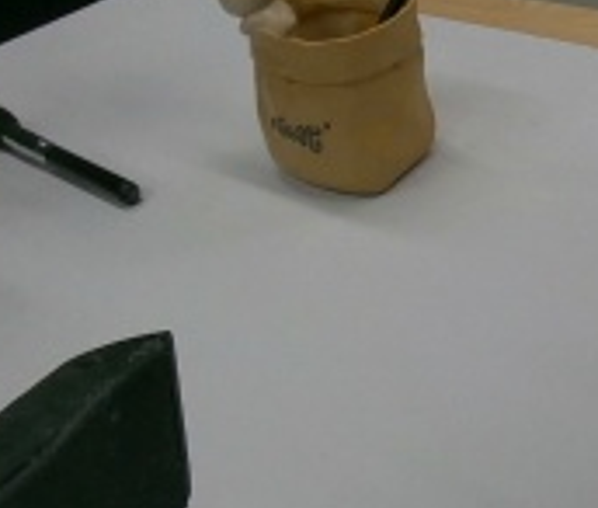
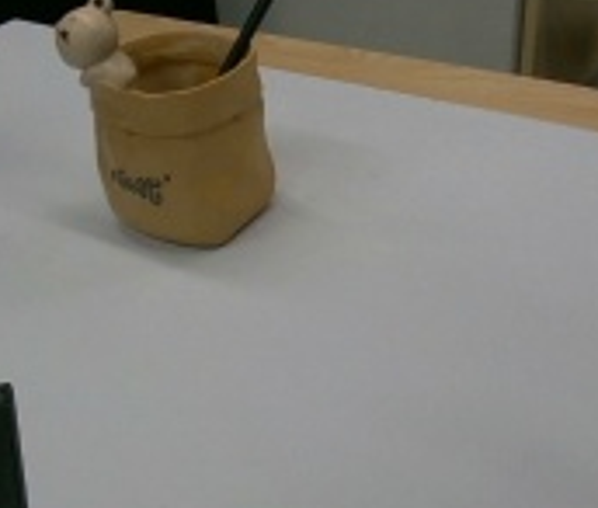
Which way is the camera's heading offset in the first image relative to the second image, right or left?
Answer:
left
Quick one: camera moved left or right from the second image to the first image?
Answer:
left
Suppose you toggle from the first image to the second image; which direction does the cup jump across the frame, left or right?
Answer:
left
